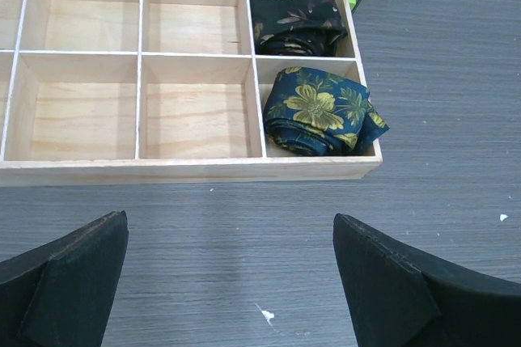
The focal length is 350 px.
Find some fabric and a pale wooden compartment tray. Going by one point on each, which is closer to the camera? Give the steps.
Fabric: pixel (322, 119), depth ≈ 30.2 cm
Pale wooden compartment tray: pixel (72, 82), depth ≈ 35.9 cm
Comparison: 30.2 < 35.9
Closer: fabric
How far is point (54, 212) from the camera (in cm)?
32.0
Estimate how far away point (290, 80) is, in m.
0.32
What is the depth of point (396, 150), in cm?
38.4
